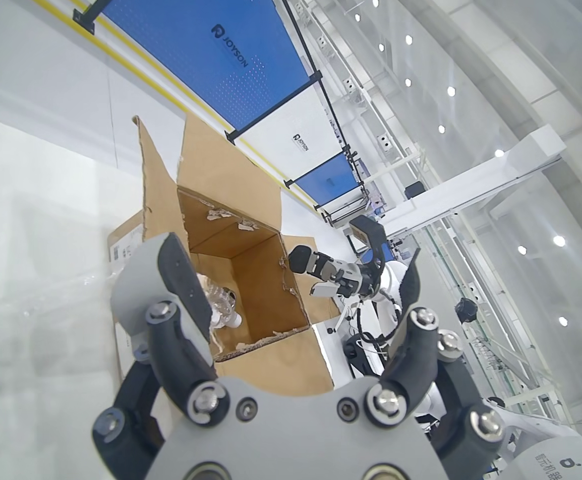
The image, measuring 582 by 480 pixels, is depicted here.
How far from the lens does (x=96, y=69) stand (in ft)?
4.445

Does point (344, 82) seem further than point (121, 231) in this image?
Yes

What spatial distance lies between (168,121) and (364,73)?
8192mm

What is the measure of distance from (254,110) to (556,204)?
7265 mm

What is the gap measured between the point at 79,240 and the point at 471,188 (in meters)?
7.382

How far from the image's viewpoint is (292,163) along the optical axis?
3.423 metres

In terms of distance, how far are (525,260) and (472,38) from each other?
6090 mm

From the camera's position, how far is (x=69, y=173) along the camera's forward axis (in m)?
0.372

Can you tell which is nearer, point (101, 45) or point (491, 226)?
point (101, 45)

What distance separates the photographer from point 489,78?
214.87 inches

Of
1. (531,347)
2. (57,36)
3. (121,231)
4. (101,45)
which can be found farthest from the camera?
(531,347)

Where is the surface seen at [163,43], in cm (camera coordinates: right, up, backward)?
(-93.0, 142.6, -168.6)

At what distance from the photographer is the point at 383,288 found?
438mm

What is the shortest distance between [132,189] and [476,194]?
7284 mm

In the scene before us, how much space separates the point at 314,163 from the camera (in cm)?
360.3

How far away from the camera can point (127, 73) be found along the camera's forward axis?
1.586 metres

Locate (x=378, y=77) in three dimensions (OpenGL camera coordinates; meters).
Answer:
(2.865, 5.346, -7.665)

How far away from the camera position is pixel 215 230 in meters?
0.485

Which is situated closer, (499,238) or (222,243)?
(222,243)

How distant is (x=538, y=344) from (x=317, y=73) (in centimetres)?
871.1

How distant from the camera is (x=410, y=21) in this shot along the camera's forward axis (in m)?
6.599

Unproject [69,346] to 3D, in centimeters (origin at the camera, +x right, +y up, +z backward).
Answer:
(-27.1, -13.0, -28.4)

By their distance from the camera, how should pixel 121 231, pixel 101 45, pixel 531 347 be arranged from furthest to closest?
1. pixel 531 347
2. pixel 101 45
3. pixel 121 231
